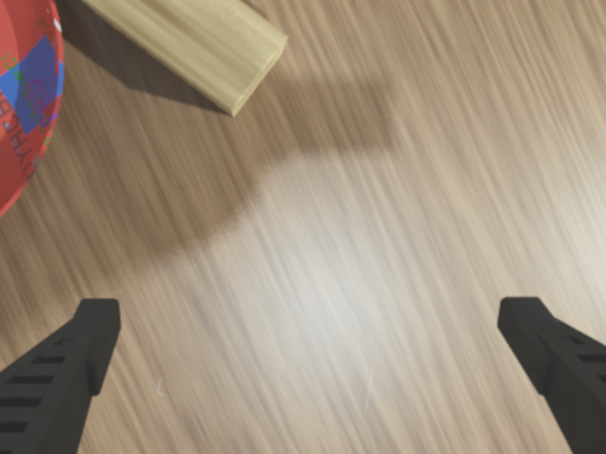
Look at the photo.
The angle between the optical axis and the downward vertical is 9 deg.
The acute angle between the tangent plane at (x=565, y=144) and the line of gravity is 90 deg.
